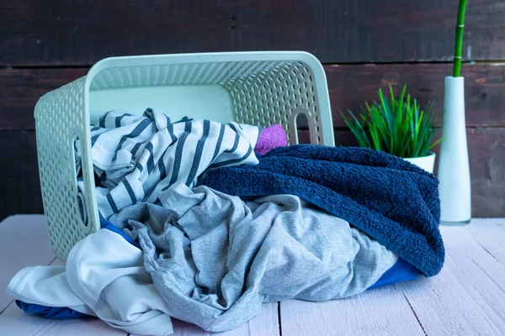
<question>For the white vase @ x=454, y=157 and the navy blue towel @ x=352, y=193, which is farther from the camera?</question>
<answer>the white vase</answer>
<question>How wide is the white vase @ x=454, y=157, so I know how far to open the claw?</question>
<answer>4.1 cm</answer>
